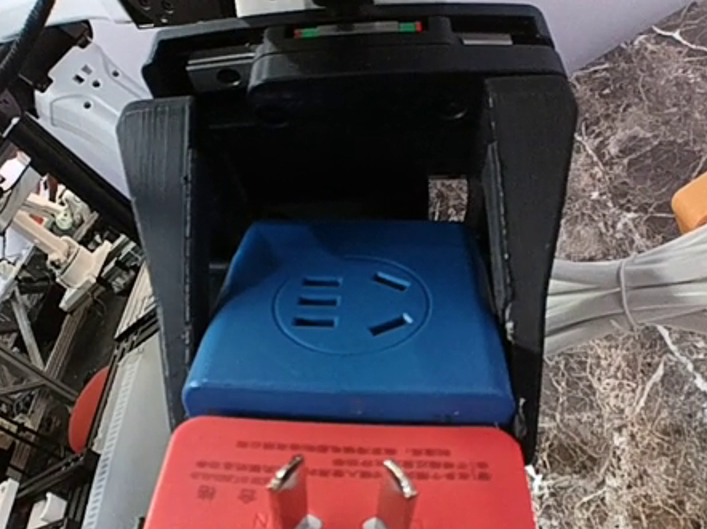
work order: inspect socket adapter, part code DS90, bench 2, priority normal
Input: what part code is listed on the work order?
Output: the part code listed is DS90.
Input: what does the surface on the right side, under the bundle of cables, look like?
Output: it has a brown and grey marbled pattern with pale veins running through it.
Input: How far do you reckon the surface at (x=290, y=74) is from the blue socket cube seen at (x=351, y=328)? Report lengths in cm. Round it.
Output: 5 centimetres
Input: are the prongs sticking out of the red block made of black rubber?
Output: no, they're shiny metal
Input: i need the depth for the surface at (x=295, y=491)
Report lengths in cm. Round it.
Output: 7 centimetres
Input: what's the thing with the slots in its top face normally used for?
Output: it's a power socket, so it's used for plugging in electrical devices.
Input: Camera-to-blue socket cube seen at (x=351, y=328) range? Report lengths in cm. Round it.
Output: 10 centimetres
